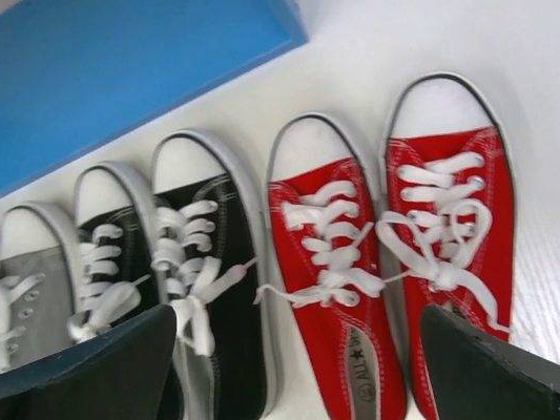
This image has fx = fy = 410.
If you push the grey shoe at <27, 307> sideways from its left side, as seen from the camera, does it move away from the gripper or toward the gripper?
Toward the gripper
In standard image coordinates, where y grows downward, which of the grey shoe at <27, 307> or the red shoe at <322, 212> has the smaller y value?
The red shoe
Which of the two gets the smaller horizontal pixel coordinate, the outer black shoe at <209, 252> or the grey shoe at <27, 307>?
The grey shoe
If you spun the picture half a turn, which of the grey shoe at <27, 307> or the red shoe at <322, 212> would sit higher in the frame?
The grey shoe
